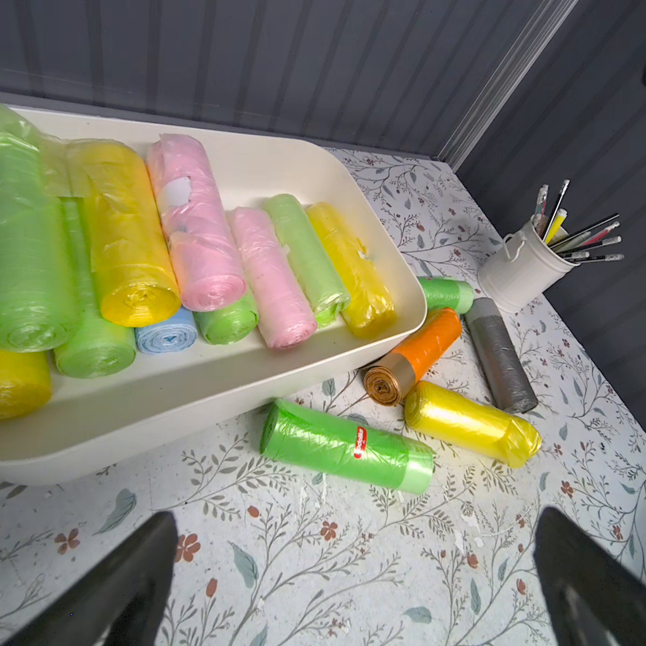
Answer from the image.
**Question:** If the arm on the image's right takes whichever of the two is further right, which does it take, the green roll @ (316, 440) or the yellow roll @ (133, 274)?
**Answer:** the green roll

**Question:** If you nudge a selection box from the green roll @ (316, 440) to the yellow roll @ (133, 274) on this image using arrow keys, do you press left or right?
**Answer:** left

